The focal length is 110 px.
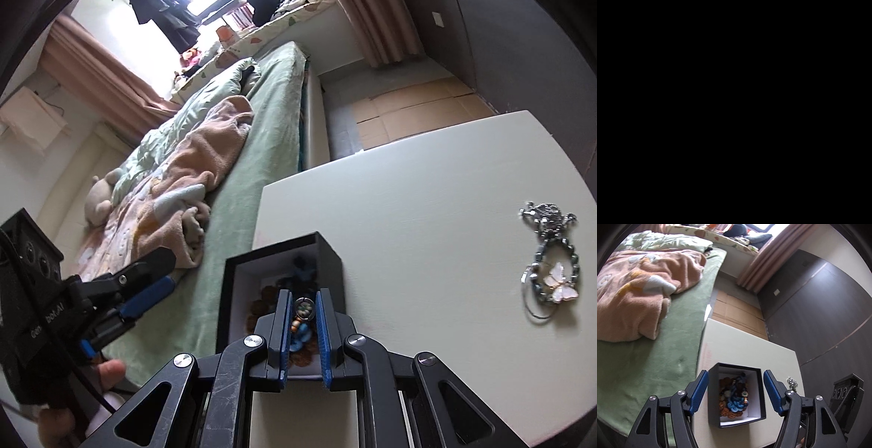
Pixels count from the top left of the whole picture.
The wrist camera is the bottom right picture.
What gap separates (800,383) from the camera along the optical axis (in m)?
0.38

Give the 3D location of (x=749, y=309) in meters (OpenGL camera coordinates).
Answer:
(0.182, 0.453, -1.335)

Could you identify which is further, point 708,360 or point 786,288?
point 786,288

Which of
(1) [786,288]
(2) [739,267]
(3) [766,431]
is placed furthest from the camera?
(2) [739,267]

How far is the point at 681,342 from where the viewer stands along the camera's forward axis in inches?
8.74

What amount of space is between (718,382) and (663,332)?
0.17 meters

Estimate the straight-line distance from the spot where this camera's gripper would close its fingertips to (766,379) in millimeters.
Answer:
43

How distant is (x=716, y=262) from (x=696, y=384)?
0.82 meters

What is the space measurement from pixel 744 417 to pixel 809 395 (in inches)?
27.00

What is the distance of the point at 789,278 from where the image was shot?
1068mm

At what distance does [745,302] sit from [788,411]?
1.47m

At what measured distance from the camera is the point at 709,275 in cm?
44.8

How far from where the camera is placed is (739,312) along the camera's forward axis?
118.3 centimetres

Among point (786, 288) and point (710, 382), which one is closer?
point (710, 382)

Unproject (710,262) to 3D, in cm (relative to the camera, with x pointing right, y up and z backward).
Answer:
(-17.5, 55.8, -55.3)

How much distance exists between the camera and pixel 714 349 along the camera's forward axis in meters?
0.26

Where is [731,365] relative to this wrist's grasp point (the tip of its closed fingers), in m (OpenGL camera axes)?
(-0.008, -0.005, -0.065)

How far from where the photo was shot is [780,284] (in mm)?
1200

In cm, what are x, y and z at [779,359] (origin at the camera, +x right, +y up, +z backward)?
(17.1, -6.1, -38.1)

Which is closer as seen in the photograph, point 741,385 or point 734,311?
point 741,385

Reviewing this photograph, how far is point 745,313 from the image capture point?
1.24 metres

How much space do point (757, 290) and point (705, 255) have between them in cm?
119.4

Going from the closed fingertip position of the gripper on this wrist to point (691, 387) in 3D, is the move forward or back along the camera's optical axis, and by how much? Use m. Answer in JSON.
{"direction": "back", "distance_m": 0.046}

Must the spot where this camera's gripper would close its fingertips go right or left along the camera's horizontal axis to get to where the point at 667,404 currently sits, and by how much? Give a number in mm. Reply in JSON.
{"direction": "left", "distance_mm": 54}

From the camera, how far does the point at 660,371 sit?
0.17 metres

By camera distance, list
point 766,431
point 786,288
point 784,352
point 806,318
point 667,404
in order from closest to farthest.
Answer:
point 667,404 < point 766,431 < point 784,352 < point 806,318 < point 786,288

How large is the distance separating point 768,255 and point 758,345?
1421 millimetres
